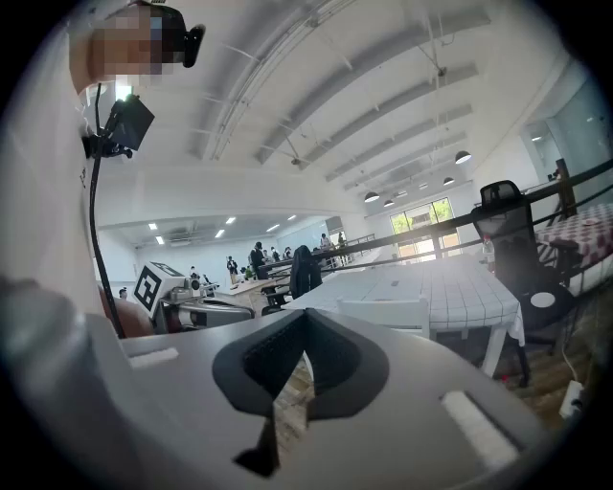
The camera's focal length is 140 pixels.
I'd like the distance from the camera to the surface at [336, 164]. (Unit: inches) 172.9 inches.
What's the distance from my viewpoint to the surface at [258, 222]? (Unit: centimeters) 503.1 centimeters.
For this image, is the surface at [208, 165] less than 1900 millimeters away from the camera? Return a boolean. False
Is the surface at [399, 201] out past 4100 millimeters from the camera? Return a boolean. True
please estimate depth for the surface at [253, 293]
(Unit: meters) 2.111 meters.
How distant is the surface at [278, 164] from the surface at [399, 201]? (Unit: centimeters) 501.4 centimeters.
